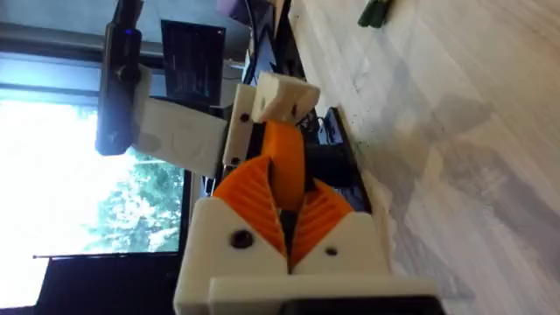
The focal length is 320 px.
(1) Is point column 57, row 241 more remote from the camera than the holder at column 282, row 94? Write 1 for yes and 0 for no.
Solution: 1
